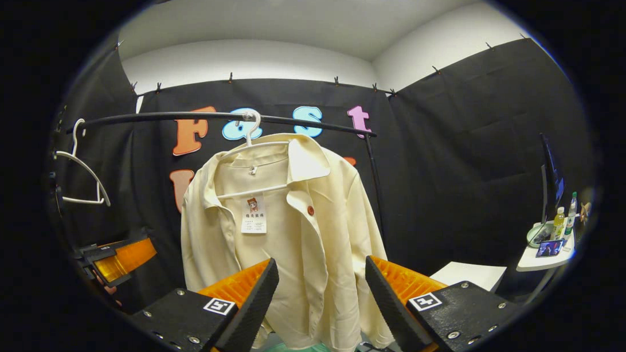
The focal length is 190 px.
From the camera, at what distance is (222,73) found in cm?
153.2

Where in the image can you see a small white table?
(535, 262)

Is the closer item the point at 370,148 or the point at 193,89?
the point at 370,148

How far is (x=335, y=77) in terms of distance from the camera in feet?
4.53

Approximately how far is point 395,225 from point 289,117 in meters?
1.19

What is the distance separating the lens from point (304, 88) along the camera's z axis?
123.8 cm

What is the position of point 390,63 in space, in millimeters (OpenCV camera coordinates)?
(1123, -1863, 2024)

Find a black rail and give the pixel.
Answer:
[177, 116]

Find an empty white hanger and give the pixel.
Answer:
(83, 176)

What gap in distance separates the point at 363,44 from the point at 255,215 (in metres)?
3.04

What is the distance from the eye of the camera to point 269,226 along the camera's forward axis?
35.7 centimetres

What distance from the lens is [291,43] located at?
191.9 centimetres

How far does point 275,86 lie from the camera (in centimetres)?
116.9

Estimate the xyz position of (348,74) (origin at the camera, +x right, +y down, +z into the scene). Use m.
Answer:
(0.500, -1.668, 2.236)

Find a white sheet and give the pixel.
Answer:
(473,277)

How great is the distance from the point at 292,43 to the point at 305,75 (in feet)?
2.35

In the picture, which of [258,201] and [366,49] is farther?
[366,49]

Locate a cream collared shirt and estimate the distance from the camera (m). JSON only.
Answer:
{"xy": [281, 239], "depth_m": 0.348}

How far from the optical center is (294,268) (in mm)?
327

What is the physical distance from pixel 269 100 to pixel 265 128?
259 mm

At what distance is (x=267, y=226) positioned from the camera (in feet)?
1.17

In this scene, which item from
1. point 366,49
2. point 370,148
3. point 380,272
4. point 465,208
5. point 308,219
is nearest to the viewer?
point 380,272
